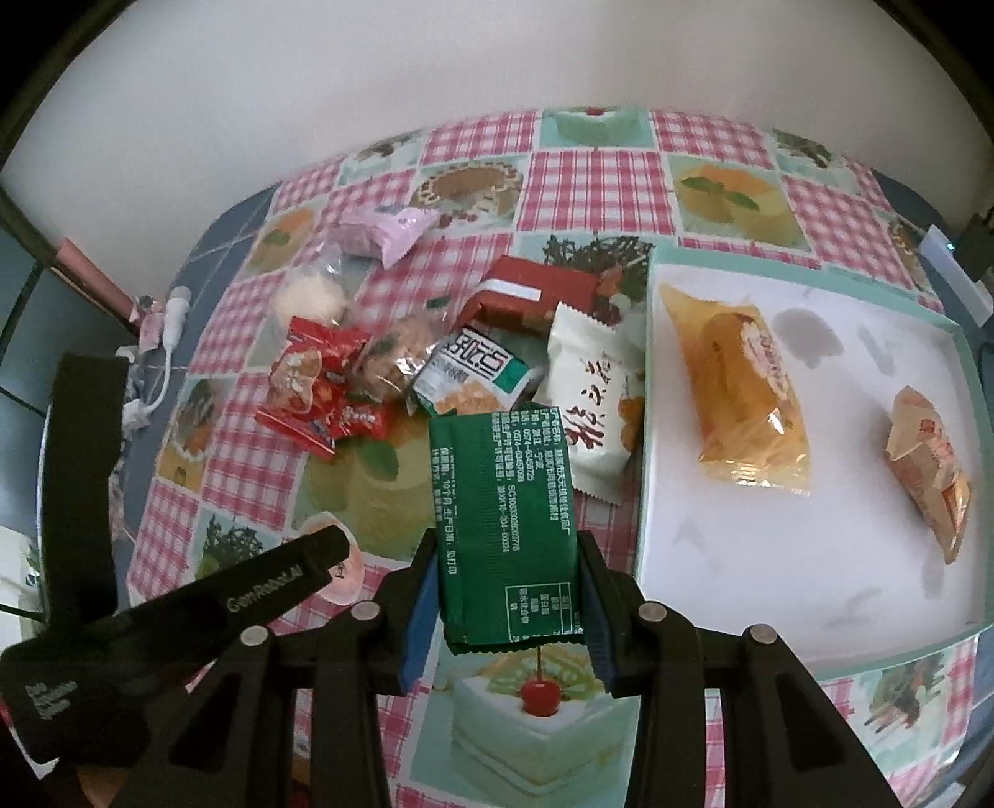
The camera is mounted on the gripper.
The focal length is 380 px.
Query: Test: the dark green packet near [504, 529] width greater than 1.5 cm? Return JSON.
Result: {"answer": true}
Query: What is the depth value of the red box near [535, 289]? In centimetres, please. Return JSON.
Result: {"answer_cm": 19.5}
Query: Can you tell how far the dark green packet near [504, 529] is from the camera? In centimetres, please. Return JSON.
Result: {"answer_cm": 10.1}
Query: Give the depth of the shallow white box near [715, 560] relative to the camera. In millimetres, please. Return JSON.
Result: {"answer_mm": 153}
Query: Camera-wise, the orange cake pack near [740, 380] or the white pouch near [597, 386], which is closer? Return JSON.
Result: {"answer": "orange cake pack"}
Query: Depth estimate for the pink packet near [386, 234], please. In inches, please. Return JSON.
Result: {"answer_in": 9.8}
